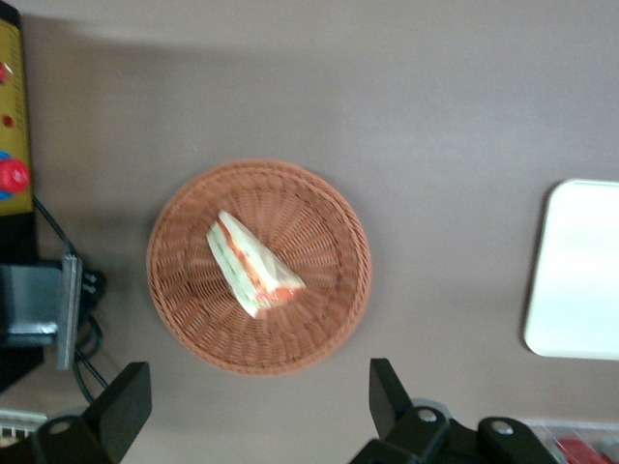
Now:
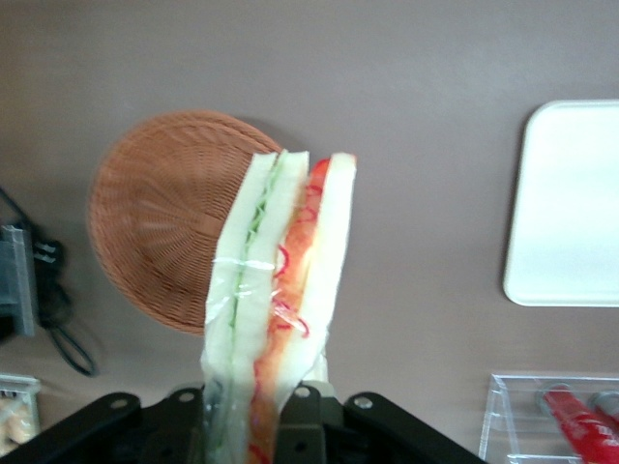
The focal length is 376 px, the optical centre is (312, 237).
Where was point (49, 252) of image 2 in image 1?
[92, 283]
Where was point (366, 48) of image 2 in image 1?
[418, 120]
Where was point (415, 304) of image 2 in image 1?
[444, 350]
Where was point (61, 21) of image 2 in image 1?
[144, 69]
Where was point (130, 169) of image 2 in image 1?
[192, 208]
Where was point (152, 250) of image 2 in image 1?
[198, 287]
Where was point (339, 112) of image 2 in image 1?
[391, 172]
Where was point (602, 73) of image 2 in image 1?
[608, 160]
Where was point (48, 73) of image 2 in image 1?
[122, 113]
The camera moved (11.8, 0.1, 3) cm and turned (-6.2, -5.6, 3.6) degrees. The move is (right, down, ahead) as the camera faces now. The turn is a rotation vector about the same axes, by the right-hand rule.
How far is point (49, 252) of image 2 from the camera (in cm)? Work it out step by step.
Same point in image 1: (92, 283)
Lens distortion: small
Without the rotation = (92, 283) rotated by (6.2, 5.6, -3.6) degrees = (142, 253)
Disparity in x = 142 - 49 = 93 px
Pixels from centre = 142 - 312 = -170 px
Depth = (focal length * move right - pixels from centre * move ahead) / disparity = (376 * 11.8 - (-170) * 3) / 93 = (4436.8 - (-510)) / 93 = 4946.8 / 93 = 53.2 cm
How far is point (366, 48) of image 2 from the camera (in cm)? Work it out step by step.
Same point in image 1: (418, 120)
Lens distortion: small
Without the rotation = (418, 120) rotated by (6.2, 5.6, -3.6) degrees = (455, 61)
Disparity in x = 455 - 366 = 89 px
Pixels from centre = 455 - 312 = 143 px
Depth = (focal length * move right - pixels from centre * move ahead) / disparity = (376 * 11.8 - 143 * 3) / 89 = (4436.8 - 429) / 89 = 4007.8 / 89 = 45.0 cm
